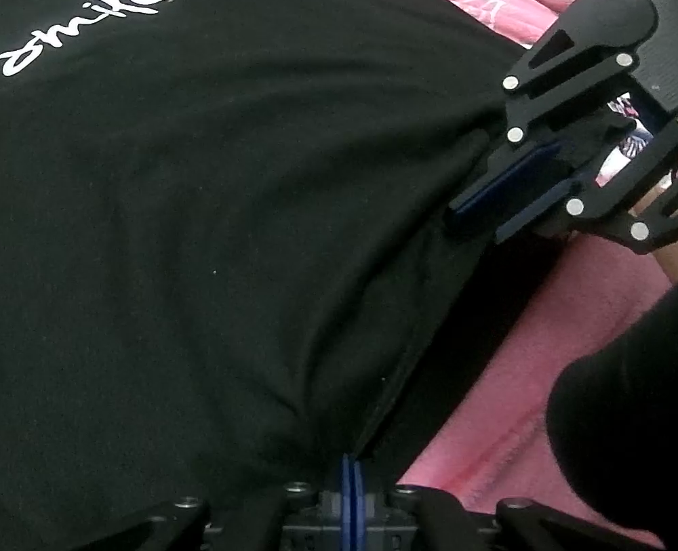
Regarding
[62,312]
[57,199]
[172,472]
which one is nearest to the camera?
[172,472]

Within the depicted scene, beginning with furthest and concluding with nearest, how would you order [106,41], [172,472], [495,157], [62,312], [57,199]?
[106,41] → [495,157] → [57,199] → [62,312] → [172,472]

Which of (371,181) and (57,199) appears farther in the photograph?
(371,181)

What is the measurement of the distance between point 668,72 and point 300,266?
17.7 centimetres

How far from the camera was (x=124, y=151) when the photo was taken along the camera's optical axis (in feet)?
0.666

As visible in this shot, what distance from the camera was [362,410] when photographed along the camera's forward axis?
0.162m

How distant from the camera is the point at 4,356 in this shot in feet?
0.449

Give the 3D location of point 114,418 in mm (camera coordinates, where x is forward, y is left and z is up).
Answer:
(136, 67, -41)

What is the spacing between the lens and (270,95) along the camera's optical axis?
24.6 centimetres

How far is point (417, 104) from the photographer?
0.269m

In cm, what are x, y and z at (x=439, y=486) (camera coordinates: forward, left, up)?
(15.1, -3.2, -6.7)

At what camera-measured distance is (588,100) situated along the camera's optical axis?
0.666 feet

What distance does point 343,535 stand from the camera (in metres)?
0.093

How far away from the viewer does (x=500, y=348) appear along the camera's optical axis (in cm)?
18.8

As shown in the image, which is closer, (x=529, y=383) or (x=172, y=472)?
(x=172, y=472)

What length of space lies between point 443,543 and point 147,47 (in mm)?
281

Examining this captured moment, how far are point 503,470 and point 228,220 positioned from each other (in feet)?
0.449

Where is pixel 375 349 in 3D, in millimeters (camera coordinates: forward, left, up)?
(174, -12, -25)

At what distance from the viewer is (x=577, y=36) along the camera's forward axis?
0.199 meters

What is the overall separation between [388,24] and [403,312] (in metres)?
0.231

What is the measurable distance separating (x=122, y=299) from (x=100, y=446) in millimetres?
52

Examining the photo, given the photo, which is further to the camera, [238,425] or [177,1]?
[177,1]

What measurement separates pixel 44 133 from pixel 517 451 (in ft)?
0.787
